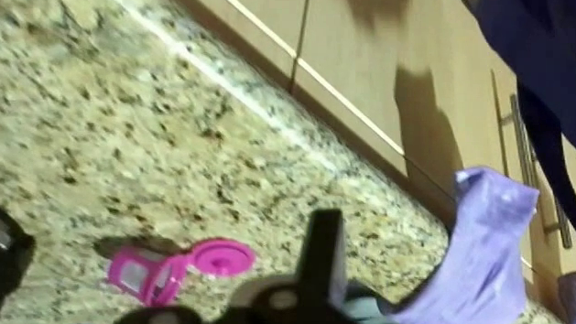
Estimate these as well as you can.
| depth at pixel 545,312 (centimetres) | 65.2 |
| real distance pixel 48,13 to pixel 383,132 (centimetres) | 29.5 |
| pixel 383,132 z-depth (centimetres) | 60.8 |
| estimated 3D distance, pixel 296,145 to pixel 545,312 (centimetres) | 34.1 |
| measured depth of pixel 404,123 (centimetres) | 64.7 |
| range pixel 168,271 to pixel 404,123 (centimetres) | 25.5 |
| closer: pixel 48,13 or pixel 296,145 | pixel 48,13 |
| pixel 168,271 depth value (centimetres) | 58.6 |
